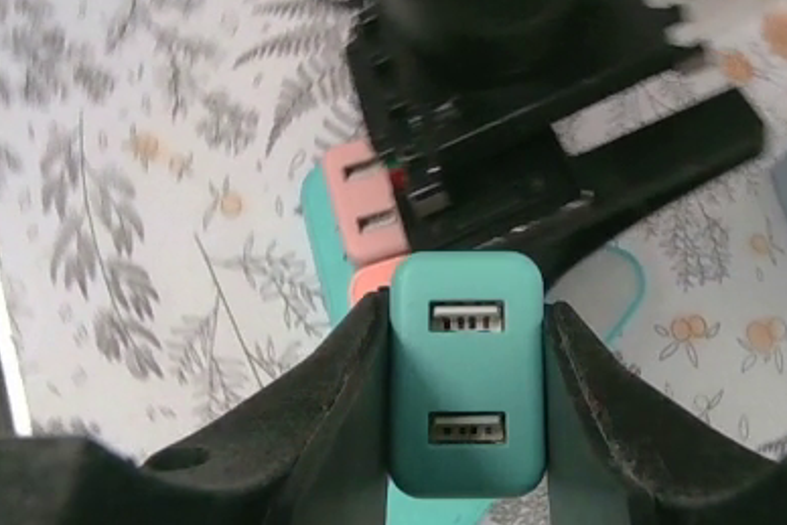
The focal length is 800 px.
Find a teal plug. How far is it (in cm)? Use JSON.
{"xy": [465, 430], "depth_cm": 12.5}
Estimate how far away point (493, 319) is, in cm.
12.9
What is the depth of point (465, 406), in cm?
12.6
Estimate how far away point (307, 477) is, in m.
0.07
